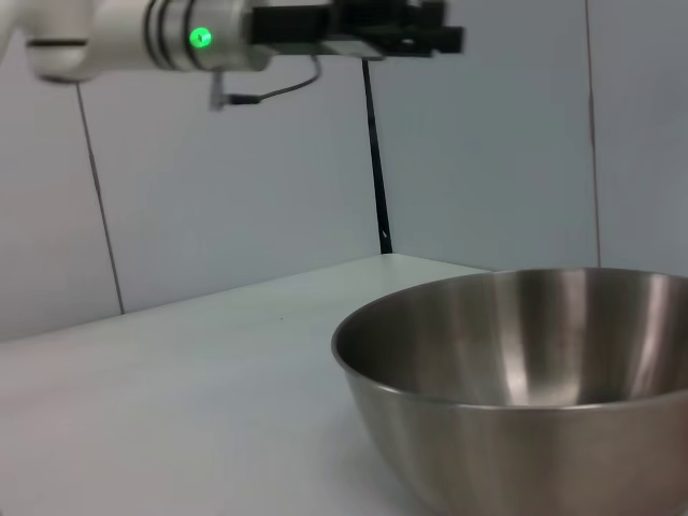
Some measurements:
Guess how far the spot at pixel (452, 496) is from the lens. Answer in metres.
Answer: 0.300
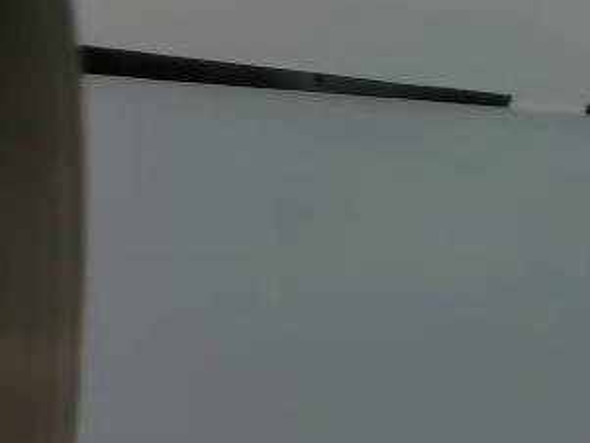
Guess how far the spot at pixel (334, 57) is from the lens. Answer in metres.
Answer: 0.904
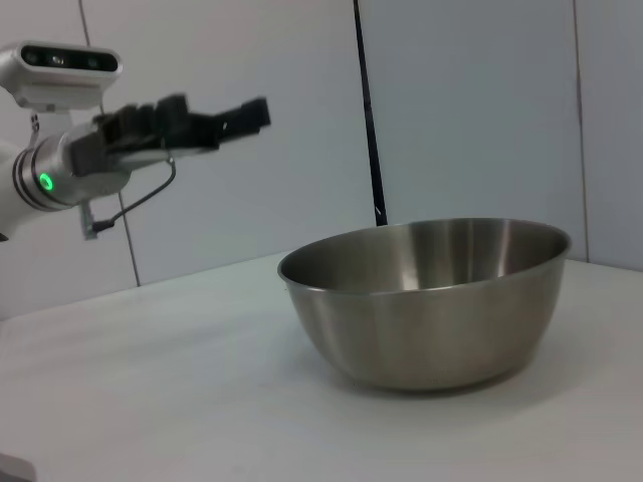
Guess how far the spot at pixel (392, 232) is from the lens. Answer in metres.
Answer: 0.612
